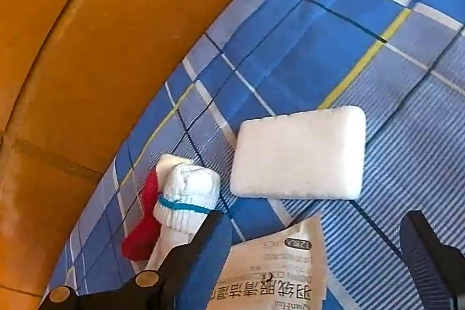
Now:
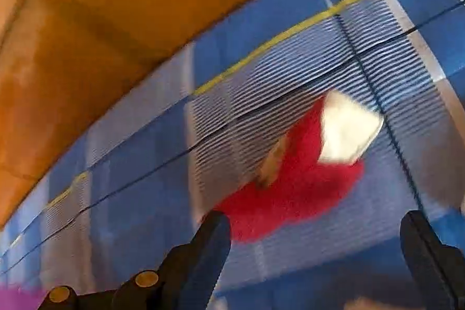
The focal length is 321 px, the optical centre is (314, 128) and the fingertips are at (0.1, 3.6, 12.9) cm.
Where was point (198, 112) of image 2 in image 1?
[122, 197]
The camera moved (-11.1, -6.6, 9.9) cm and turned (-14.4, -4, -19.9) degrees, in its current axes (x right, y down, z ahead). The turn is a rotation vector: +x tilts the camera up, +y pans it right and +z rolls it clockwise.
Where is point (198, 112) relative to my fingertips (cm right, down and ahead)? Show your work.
Same point in image 1: (122, 197)
Lens distortion: significant, but it mostly cancels in the depth
Corrected for the turn = (122, 197) rotated by (14.4, 4, 19.9) degrees = (153, 53)
Disparity in y = 53 − 112 = -59 px
Pixels from centre = 53 − 128 = -75 px
Depth = (focal length × move down − pixels from centre × move ahead) / disparity = (321 × (-6.6) − (-75) × 9.9) / (-59) = (-2118.6 − (-742.5)) / (-59) = -1376.1 / (-59) = 23.3 cm
Right of the camera ≈ -8.9 cm
Down from the camera ≈ -1.2 cm
Offset = (right, down, depth) − fingertips = (-8.9, -1.2, 23.3) − (0.1, 3.6, 12.9) = (-9.0, -4.8, 10.4) cm
Between the fingers? no
